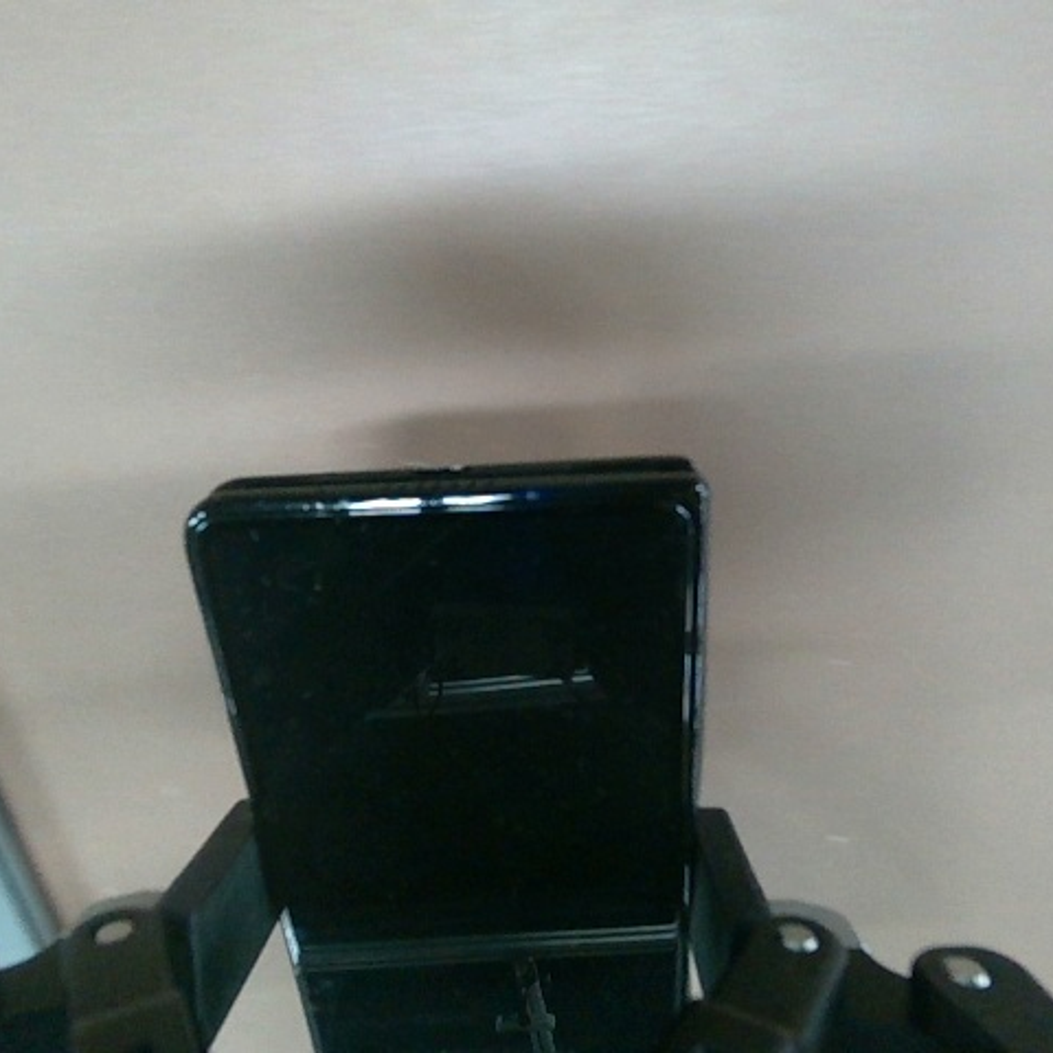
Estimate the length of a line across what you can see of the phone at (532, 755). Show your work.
True size: about 7.0 cm
Edges: (240, 755), (696, 755)
Apparent size = 696 - 240 = 456 px
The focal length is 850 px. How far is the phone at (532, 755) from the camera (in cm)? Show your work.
Depth = focal length * true size / apparent size = 850 * 7.0 / 456 = 13.0 cm
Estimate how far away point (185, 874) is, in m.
0.127
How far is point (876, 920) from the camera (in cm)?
23.7
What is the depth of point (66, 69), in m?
0.161
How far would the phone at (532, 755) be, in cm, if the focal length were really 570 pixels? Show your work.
Depth = focal length * true size / apparent size = 570 * 7.0 / 456 = 8.8 cm
